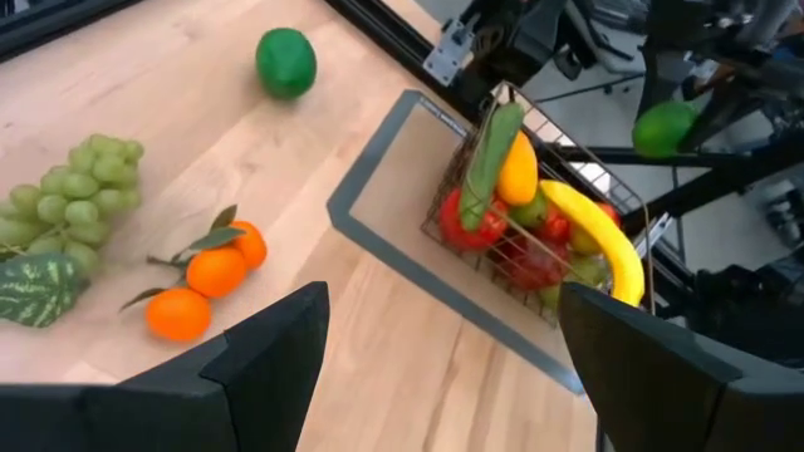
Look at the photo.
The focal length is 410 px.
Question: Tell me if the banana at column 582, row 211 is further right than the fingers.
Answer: yes

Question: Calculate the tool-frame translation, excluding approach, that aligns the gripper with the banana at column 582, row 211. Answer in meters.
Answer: right by 0.195 m, down by 0.086 m

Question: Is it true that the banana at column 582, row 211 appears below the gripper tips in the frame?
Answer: no

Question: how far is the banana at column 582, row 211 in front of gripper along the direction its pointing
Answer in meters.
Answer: approx. 0.357 m

